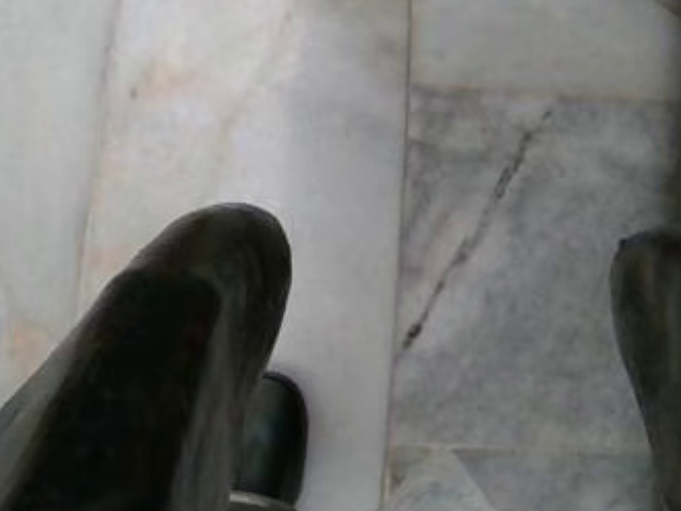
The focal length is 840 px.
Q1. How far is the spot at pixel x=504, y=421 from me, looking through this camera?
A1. ~68.0 cm

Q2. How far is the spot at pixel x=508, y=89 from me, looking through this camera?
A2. ~67.9 cm

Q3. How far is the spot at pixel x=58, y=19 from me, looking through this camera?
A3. ~68.0 cm

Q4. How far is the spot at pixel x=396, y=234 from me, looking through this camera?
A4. ~68.0 cm

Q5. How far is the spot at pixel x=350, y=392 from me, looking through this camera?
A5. ~68.1 cm

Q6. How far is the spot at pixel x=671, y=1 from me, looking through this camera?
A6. ~67.5 cm

